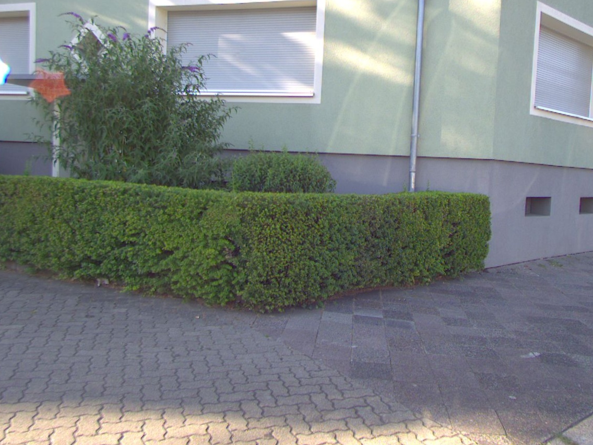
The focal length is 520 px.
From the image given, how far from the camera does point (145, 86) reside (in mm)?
6156

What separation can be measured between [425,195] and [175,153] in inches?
119

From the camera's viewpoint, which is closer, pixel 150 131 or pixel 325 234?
pixel 325 234

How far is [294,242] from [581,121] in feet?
22.4

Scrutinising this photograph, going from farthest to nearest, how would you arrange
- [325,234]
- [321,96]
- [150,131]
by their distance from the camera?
[321,96] > [150,131] > [325,234]

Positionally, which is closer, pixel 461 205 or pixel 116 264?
pixel 116 264

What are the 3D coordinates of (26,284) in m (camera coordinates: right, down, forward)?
(-2.76, 0.60, 5.45)

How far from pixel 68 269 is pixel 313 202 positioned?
8.73ft

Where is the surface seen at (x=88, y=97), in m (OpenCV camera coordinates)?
(-2.43, -1.41, 6.08)

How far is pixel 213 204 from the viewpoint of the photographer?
4.90 meters

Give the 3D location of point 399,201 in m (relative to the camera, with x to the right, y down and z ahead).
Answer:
(1.20, -0.23, 5.97)

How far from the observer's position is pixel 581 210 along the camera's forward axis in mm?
9476

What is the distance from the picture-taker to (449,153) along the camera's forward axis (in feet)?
25.1

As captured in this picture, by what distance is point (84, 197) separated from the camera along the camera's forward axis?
533 cm

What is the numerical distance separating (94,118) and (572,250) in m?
8.32

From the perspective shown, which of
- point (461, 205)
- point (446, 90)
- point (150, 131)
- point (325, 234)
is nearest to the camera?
point (325, 234)

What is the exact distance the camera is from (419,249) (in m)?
6.55

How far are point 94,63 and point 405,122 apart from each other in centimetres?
444

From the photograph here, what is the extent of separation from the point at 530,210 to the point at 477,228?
2.43m

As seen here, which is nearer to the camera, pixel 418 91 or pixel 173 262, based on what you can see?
pixel 173 262

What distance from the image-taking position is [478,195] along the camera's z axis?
7.00m

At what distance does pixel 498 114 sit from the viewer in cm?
743

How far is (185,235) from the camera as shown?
497 centimetres
